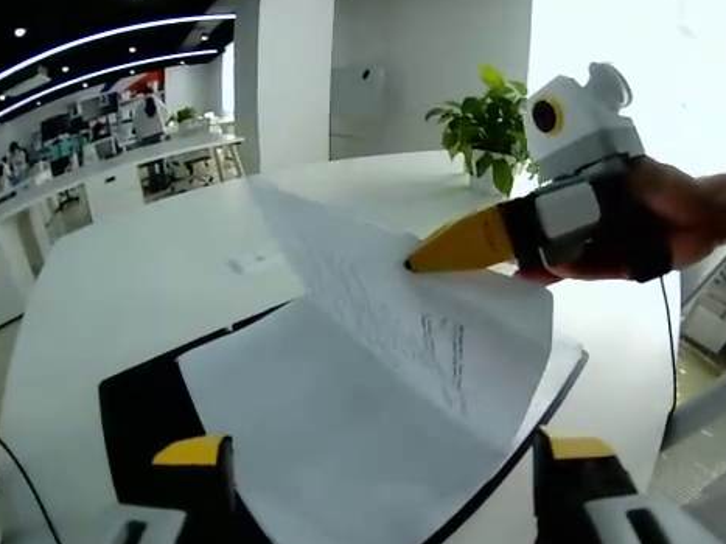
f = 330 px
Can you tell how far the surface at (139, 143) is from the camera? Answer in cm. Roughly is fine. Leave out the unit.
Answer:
334
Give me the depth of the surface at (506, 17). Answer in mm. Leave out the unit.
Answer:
1839
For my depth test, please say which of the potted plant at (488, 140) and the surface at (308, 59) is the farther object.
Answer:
surface at (308, 59)
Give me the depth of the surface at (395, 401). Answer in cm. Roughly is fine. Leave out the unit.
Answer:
27
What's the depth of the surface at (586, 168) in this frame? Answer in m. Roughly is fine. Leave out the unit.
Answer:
0.16
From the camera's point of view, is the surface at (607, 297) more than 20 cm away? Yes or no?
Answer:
Yes
